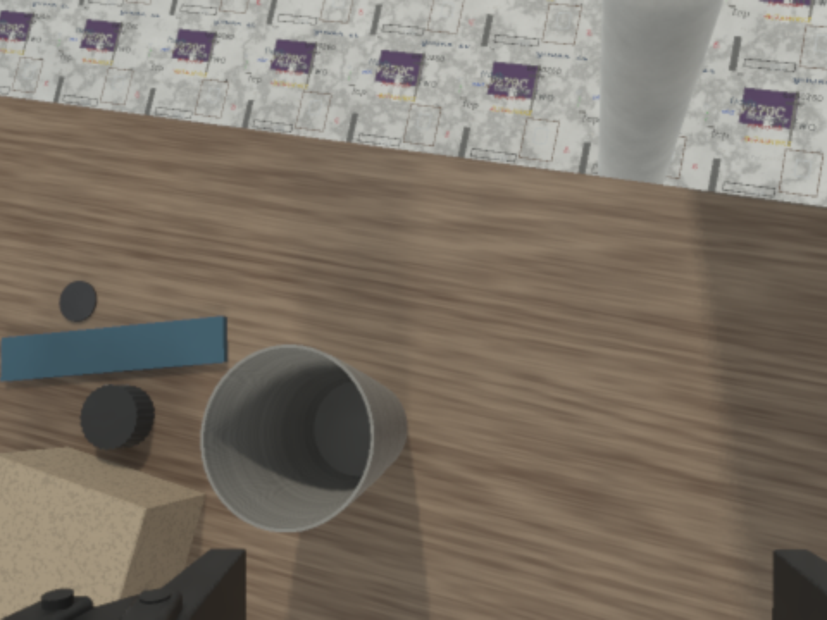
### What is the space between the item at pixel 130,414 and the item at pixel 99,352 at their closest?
0.8 centimeters.

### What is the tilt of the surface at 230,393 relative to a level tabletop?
84°.

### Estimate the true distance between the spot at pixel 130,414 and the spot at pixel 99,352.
4.7 centimeters.

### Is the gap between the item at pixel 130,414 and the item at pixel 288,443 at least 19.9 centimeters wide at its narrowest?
No.

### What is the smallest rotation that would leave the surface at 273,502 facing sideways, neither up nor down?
7°.

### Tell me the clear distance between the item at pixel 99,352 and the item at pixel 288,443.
6.0 centimeters.

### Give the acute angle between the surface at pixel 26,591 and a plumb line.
90°.

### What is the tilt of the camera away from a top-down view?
16°.

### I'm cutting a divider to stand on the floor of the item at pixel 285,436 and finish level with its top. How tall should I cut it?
8.9 centimeters.

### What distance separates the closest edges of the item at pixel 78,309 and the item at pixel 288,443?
15.0 centimeters.

